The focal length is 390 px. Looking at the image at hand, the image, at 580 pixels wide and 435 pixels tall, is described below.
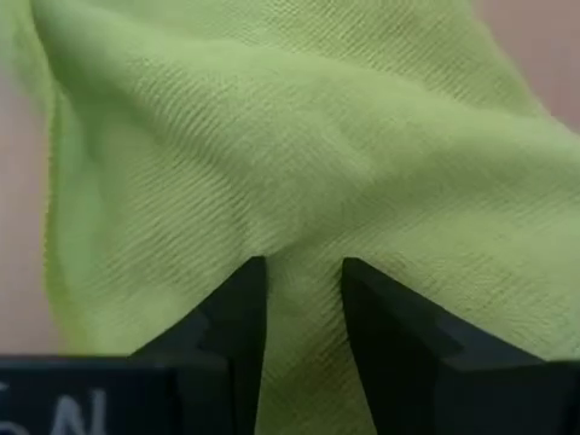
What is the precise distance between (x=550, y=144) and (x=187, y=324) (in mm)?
104

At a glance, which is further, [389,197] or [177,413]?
[389,197]

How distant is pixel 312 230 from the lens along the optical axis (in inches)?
4.27

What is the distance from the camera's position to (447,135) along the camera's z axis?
0.109 meters

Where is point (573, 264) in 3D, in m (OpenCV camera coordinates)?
(0.070, 0.012, 0.103)

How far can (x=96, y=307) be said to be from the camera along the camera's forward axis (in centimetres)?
10.7

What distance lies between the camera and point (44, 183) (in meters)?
0.115

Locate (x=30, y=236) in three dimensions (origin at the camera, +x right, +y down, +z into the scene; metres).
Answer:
(-0.078, 0.006, 0.111)

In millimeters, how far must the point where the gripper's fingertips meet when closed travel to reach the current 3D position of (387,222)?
30

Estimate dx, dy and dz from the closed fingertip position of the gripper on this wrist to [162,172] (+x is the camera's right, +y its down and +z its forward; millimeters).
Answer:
(-39, -32, 1)

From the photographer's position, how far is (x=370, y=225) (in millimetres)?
111

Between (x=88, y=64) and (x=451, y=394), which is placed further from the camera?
(x=88, y=64)

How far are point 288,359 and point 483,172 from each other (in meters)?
0.073

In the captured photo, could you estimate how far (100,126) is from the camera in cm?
11.7

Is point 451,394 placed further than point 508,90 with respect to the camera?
No

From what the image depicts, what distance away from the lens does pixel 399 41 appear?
121 millimetres

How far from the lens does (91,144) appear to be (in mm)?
118

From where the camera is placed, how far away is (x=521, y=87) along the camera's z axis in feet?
0.390

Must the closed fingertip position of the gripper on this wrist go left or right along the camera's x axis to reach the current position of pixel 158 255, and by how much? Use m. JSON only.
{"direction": "left", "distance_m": 0.039}

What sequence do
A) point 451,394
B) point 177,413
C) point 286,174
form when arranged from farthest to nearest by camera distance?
point 286,174 > point 451,394 > point 177,413

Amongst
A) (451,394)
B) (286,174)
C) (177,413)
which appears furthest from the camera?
(286,174)

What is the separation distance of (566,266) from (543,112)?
4.5cm

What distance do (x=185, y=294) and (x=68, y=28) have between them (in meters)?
0.089

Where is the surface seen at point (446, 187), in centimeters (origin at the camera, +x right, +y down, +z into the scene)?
(4.2, -0.8, 11.0)

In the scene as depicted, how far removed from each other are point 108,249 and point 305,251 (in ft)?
0.185

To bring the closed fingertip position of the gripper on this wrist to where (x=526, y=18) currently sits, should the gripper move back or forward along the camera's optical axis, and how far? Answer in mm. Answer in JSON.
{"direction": "forward", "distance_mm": 25}

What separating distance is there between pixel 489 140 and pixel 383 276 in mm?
49
